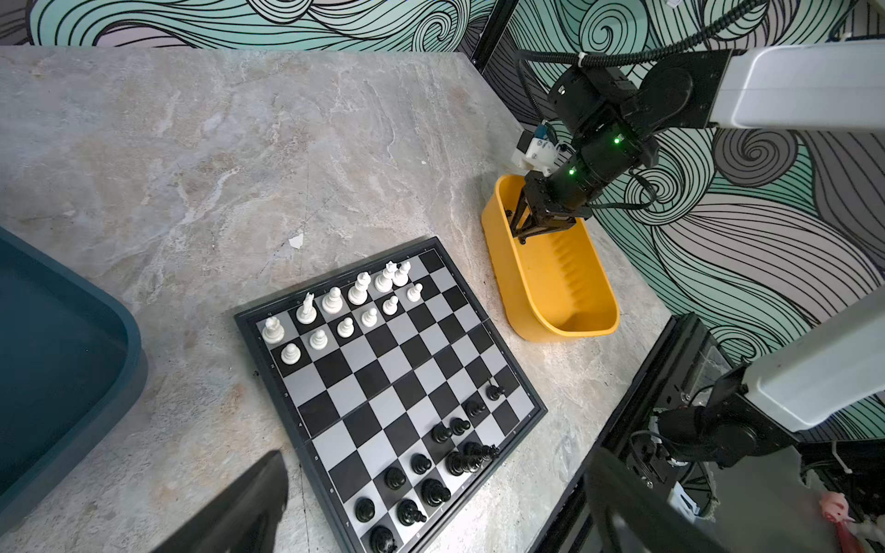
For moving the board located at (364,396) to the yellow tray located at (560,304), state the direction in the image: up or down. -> up
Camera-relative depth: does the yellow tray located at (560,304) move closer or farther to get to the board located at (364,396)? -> closer
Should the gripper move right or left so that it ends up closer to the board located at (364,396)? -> left
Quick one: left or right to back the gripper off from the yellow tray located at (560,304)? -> left
